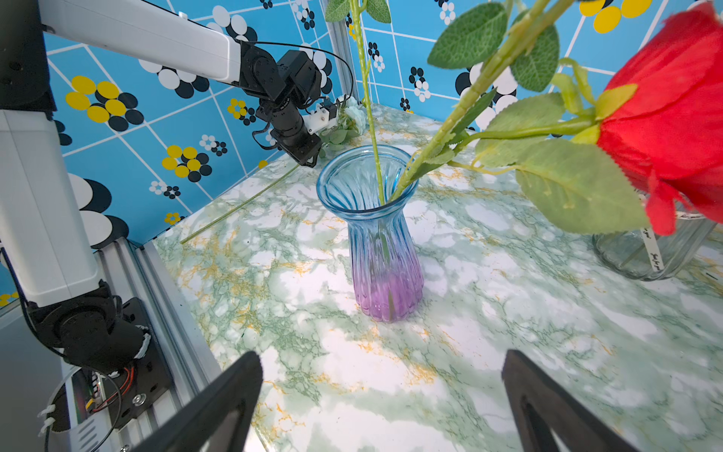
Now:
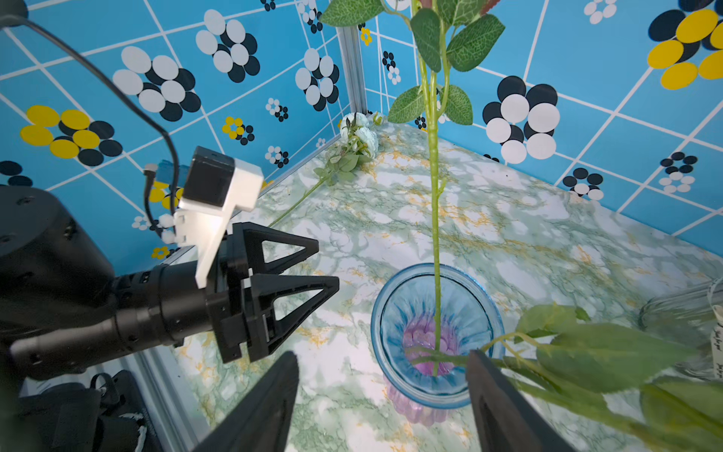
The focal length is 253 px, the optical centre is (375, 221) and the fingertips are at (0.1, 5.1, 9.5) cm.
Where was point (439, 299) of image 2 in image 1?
[380, 172]
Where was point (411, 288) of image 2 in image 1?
[358, 165]
